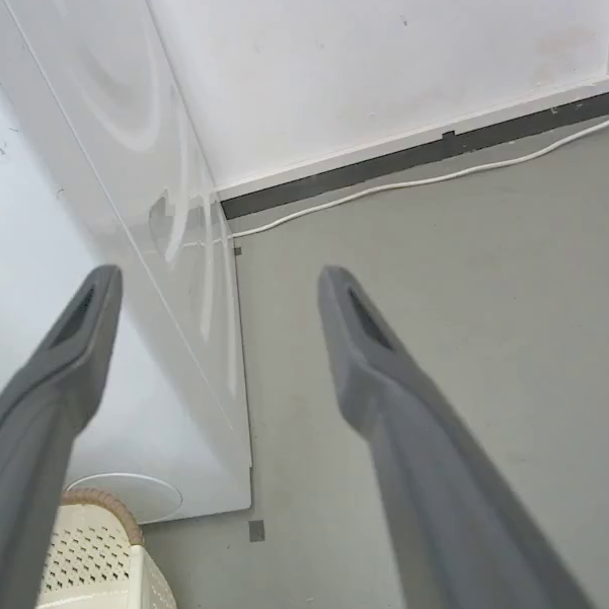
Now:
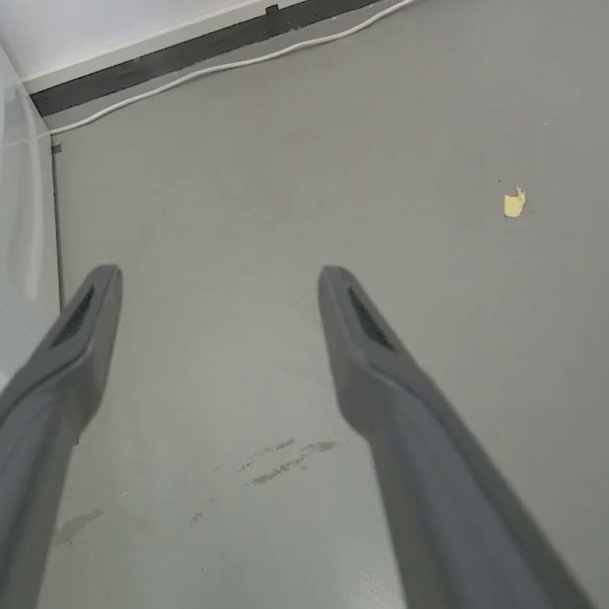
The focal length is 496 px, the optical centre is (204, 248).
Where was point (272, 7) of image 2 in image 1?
[449, 133]
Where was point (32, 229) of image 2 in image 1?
[228, 327]
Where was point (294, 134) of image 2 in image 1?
[473, 256]
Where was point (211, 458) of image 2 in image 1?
[394, 577]
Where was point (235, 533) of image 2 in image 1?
out of view
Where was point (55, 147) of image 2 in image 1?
[236, 249]
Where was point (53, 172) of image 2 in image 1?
[236, 273]
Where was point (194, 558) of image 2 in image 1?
out of view
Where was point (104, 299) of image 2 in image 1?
on the gripper
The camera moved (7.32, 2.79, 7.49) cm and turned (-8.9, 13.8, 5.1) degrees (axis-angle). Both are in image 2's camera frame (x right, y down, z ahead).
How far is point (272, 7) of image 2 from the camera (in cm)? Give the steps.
Match in image 1: (449, 133)
Lens distortion: small
Without the rotation = (449, 133) rotated by (8.9, -13.8, -5.1) degrees = (308, 45)
Parallax in y = 45 - 7 = 38 px
Pixels from centre = 45 - 248 = -203 px
Depth = (focal length × move down - pixels from centre × move ahead) / parallax = (496 × 2.79 - (-203) × 7.49) / 38 = (1383.84 - (-1520.47)) / 38 = 2904.31 / 38 = 76.4 cm
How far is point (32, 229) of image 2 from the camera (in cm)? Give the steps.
Match in image 1: (228, 327)
Lens distortion: small
Without the rotation = (228, 327) rotated by (8.9, -13.8, -5.1) degrees = (111, 253)
Parallax in x = 111 - 32 = 79 px
Pixels from centre = 111 - 204 = -93 px
Depth = (focal length × move right - pixels from centre × move ahead) / parallax = (496 × 7.32 - (-93) × 7.49) / 79 = (3630.72 - (-696.57)) / 79 = 4327.29 / 79 = 54.8 cm
